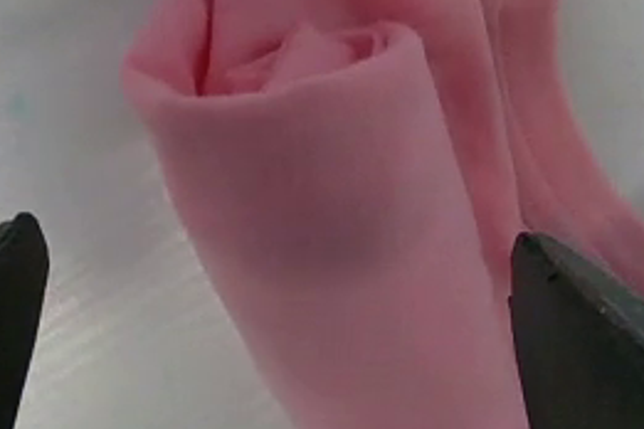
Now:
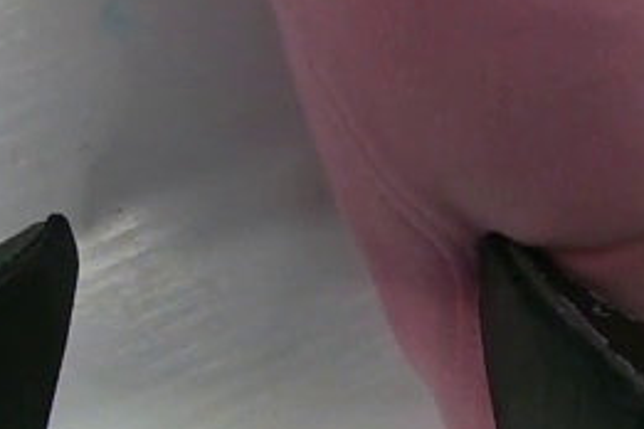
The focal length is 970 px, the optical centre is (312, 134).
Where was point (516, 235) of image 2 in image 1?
moved
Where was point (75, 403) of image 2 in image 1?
hidden
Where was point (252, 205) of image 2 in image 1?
[127, 229]
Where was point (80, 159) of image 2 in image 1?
[2, 207]
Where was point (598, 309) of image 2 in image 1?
on the gripper
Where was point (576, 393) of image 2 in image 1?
on the gripper
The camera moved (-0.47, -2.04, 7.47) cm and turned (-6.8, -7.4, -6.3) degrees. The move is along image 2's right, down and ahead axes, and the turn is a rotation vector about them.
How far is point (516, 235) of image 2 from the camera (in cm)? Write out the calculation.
In image 1: it moved, so can't triangulate
Estimated depth ≈ 15.6 cm
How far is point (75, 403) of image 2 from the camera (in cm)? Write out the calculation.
In image 1: hidden, so can't triangulate
Estimated depth ≈ 17.4 cm
